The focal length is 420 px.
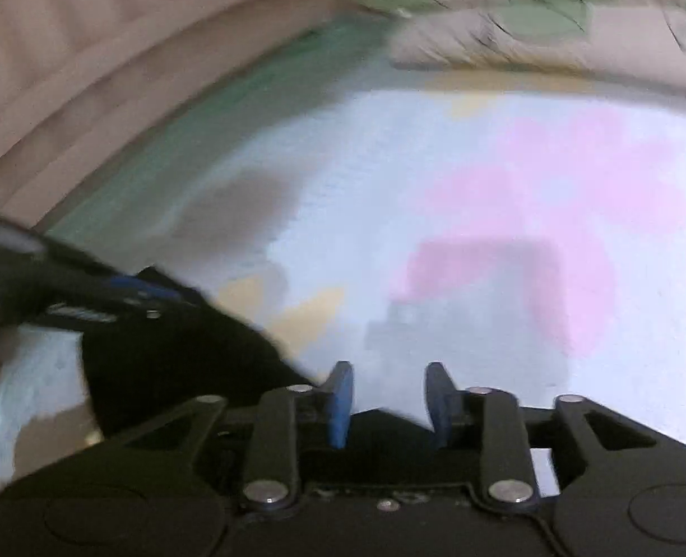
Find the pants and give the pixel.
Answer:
(167, 368)

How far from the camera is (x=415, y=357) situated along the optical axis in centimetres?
26.2

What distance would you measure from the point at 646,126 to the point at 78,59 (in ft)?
3.279

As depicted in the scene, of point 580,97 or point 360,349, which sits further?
point 580,97

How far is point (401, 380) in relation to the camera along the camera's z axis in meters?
0.254

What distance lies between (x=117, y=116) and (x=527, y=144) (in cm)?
82.6

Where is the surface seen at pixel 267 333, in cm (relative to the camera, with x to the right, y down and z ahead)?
(-6.0, 4.3, 32.3)

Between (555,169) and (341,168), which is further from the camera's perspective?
(341,168)

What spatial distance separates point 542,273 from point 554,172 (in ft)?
0.410

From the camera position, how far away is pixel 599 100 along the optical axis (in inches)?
14.99

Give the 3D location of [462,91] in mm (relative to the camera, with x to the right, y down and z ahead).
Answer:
(155, -254, 504)

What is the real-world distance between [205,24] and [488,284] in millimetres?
932

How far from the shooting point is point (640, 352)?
18.9 centimetres

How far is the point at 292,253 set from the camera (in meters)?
0.380

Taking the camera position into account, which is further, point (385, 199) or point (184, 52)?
point (184, 52)

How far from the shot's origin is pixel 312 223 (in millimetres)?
399

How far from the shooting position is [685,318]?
0.614 feet

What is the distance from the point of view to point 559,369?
207mm
